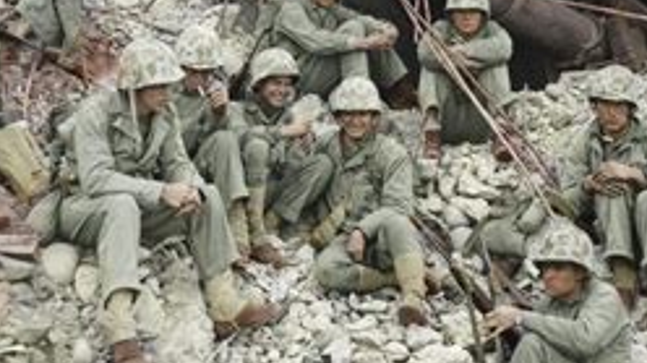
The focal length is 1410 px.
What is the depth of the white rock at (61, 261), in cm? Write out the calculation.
Endpoints: (58, 241), (58, 285)
Actual size ≈ 18.5 cm
Size in the image = 285 - 241 = 44 px
Depth = focal length * actual size / size in the image = 1410 * 18.5 / 44 = 592.8 cm
